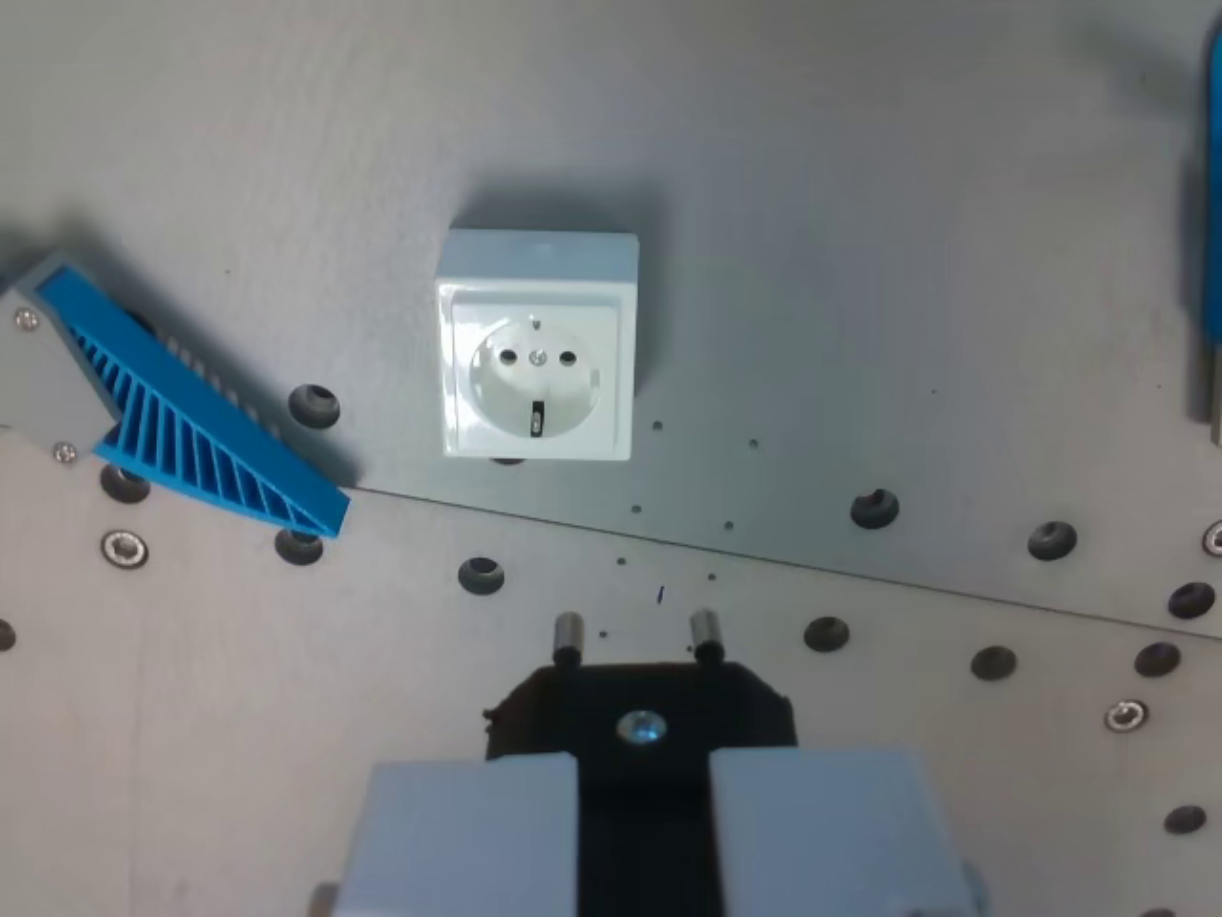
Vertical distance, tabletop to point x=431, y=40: 0.0 centimeters.
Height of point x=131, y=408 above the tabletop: 3.0 centimeters.
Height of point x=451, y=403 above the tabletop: 4.4 centimeters.
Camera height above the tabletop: 35.8 centimeters.
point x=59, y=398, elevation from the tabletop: 3.7 centimeters.
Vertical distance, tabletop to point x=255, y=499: 2.8 centimeters.
